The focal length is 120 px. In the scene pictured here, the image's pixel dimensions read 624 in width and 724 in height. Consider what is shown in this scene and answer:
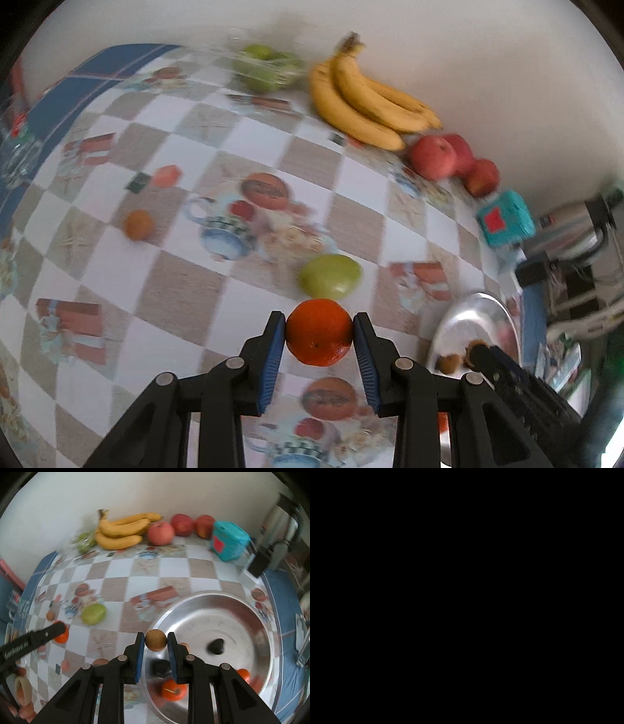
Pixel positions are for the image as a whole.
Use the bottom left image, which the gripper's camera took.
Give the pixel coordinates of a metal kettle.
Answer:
[281,530]

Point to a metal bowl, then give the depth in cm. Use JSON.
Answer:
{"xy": [203, 595], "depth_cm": 18.6}

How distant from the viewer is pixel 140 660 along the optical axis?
8.5 cm

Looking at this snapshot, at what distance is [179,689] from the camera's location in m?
0.131

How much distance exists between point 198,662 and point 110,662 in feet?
0.204

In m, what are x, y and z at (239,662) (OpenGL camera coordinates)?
(0.153, -0.103, -0.153)

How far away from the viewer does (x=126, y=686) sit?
0.538 feet

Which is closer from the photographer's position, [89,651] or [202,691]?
[202,691]

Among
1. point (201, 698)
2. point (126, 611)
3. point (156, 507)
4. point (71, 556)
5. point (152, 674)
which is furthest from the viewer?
point (71, 556)

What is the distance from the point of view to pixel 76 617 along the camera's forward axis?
236 mm

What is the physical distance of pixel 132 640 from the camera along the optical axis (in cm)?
20.1

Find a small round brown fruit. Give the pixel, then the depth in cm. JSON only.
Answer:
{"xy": [156, 641], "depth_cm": 12.4}

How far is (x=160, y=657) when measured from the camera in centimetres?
18.0

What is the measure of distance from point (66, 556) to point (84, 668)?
521mm

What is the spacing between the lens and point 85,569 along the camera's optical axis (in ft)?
0.989

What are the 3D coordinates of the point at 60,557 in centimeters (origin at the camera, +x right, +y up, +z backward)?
(-42.7, 21.6, -38.4)

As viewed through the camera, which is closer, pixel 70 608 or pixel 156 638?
pixel 156 638

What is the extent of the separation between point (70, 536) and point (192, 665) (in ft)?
1.973

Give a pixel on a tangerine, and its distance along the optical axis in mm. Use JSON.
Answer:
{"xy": [63, 636], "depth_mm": 135}

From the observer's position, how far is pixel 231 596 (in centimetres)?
17.8

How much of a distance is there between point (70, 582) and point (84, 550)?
0.428 feet

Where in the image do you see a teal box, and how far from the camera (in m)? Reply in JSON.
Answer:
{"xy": [228, 540], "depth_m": 0.200}
